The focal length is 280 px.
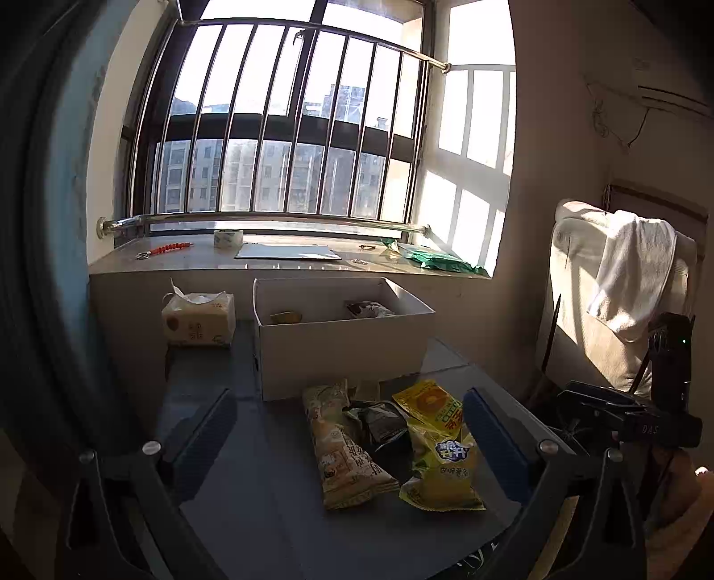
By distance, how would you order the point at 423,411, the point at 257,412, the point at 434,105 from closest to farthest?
the point at 257,412 → the point at 423,411 → the point at 434,105

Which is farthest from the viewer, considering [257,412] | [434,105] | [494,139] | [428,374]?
[434,105]

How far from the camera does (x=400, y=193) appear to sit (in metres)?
1.144

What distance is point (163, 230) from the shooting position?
902 mm

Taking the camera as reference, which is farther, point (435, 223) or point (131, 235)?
point (435, 223)

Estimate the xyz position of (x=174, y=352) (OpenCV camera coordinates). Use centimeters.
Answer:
(-32.7, 7.9, 42.4)

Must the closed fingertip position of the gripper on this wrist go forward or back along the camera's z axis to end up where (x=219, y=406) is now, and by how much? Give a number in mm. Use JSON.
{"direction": "back", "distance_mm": 40}

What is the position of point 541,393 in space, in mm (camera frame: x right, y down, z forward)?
(1063, 475, 1220)

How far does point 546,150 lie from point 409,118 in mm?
641

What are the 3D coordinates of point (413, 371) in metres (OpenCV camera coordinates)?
(0.110, 0.112, 0.475)

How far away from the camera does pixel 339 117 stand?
2.867ft

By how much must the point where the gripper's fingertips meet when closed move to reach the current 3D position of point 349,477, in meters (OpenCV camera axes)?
(-0.002, 0.125, 0.095)

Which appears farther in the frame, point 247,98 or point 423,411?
point 247,98

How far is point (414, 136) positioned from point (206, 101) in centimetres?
90.4

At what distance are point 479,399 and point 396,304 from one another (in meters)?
0.471

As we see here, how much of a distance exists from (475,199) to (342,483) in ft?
3.187

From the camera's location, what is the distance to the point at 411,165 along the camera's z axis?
1097 millimetres

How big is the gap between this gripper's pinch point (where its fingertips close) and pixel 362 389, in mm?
260

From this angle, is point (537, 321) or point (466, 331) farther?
point (537, 321)

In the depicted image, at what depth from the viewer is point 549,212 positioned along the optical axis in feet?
2.652

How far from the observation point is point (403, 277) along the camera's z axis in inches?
27.63

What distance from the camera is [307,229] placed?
3.540ft

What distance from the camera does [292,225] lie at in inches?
40.70

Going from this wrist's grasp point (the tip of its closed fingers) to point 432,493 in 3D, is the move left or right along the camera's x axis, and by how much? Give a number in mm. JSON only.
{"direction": "right", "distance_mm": 79}

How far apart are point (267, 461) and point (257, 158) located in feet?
3.091

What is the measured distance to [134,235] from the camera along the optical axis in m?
0.801

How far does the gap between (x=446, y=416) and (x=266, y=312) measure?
1.229 ft
